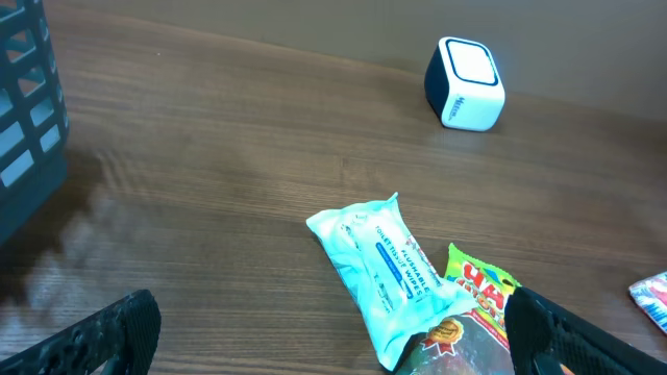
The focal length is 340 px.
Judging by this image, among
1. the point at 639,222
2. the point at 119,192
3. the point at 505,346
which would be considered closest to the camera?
the point at 505,346

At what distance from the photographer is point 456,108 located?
1.526 feet

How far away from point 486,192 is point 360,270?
22.3cm

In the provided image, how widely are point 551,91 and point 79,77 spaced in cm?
76.2

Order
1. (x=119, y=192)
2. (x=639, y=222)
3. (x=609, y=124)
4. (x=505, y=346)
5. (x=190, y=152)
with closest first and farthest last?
(x=505, y=346), (x=119, y=192), (x=190, y=152), (x=639, y=222), (x=609, y=124)

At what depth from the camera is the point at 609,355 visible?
0.204ft

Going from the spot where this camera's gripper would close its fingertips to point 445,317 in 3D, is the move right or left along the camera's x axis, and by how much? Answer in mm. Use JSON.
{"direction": "right", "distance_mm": 74}

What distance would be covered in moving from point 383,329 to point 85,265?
20.9cm

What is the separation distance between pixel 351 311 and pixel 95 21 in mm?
561

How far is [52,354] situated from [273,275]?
0.20 meters

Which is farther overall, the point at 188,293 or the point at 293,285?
the point at 293,285

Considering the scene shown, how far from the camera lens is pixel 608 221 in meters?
0.40

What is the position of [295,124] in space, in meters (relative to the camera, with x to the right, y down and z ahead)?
(-0.048, -0.078, 0.413)

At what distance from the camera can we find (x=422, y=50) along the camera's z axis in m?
0.59

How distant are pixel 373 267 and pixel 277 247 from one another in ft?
0.28

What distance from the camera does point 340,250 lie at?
26.1cm

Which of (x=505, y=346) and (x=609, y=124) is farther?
(x=609, y=124)

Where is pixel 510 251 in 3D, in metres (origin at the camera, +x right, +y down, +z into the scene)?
(0.172, 0.062, 0.331)

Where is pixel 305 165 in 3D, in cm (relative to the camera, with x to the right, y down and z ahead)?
(-3.1, -2.5, 36.2)

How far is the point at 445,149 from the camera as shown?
0.44 metres

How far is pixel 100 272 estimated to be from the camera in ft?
0.76

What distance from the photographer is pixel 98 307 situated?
0.705 ft

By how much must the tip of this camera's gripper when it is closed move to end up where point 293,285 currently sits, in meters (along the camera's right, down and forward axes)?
(-0.031, 0.040, 0.161)

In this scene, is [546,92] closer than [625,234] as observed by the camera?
No

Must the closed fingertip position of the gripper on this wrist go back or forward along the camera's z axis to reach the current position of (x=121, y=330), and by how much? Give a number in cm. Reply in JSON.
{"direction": "back", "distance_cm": 1.8}

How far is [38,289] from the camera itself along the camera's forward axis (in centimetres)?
21.5

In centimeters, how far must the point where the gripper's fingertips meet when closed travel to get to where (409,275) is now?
14.4
